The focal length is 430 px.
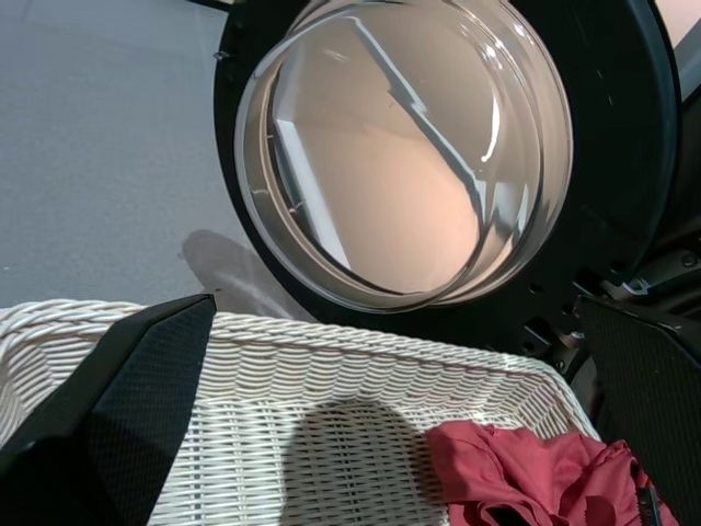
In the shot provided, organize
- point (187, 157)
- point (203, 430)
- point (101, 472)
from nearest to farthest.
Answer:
point (101, 472)
point (203, 430)
point (187, 157)

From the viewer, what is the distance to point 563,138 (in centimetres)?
29.9

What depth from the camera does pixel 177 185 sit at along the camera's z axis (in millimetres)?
861

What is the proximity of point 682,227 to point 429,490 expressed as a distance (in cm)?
27.8

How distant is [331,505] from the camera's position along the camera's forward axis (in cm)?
26.6

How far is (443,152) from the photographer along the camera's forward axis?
0.326 metres

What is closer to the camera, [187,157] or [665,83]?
[665,83]

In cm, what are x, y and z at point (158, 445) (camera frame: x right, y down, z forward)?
(-3.6, 3.4, 8.0)

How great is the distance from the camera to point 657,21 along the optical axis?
26.2cm

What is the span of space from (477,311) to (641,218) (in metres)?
0.149

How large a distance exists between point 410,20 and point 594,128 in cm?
14.8

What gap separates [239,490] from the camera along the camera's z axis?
0.802 feet

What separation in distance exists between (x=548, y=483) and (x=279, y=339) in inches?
9.14

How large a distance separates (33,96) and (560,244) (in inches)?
40.16

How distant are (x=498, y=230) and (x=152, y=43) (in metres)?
1.247

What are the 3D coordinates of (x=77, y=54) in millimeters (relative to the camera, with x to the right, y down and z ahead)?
(-650, -512, 1017)

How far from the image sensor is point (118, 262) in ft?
2.259

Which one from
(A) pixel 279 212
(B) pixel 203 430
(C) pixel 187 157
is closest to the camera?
(B) pixel 203 430

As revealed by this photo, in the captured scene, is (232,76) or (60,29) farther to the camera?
(60,29)

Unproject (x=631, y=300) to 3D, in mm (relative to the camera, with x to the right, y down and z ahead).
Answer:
(222, 27, 332)

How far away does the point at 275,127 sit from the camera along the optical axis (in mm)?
366

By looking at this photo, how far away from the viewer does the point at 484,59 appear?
0.954 ft

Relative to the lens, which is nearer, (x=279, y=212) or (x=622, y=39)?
(x=622, y=39)
